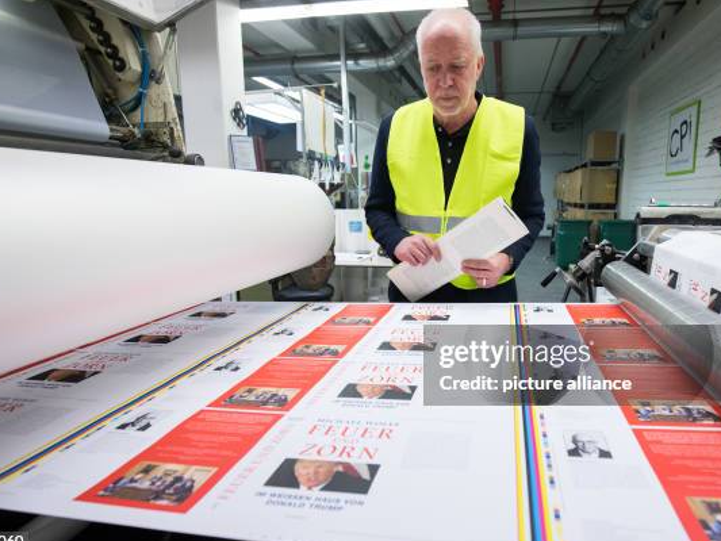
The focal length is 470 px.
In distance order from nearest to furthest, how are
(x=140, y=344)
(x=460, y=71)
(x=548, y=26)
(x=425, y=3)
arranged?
(x=140, y=344) < (x=460, y=71) < (x=425, y=3) < (x=548, y=26)

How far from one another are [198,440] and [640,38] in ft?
24.7

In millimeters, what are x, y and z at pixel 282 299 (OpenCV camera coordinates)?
(-392, 145, 2337)

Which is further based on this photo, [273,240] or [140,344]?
[273,240]

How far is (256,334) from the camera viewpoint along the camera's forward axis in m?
1.06

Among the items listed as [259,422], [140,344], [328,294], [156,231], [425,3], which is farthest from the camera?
[425,3]

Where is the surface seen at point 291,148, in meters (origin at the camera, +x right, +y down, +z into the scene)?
(-0.72, -1.28, 4.90)

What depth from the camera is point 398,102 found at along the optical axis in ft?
35.3

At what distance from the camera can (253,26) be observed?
5.71 metres

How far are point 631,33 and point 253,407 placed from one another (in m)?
6.31

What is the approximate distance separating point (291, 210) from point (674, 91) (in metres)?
5.98

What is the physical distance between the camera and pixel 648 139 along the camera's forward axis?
21.0ft

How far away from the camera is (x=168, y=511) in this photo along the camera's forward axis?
464 mm

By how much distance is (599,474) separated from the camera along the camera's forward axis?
50cm

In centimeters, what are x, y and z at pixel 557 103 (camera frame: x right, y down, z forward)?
(466, -395, 1122)

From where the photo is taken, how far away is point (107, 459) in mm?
562

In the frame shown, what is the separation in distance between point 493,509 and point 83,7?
1270 millimetres

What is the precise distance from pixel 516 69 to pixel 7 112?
28.2 feet

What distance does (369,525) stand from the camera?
0.44m

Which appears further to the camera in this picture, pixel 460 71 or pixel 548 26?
pixel 548 26

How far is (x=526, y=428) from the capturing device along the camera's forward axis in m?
0.60

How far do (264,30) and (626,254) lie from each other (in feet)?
18.4

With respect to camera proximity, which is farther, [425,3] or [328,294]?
[425,3]
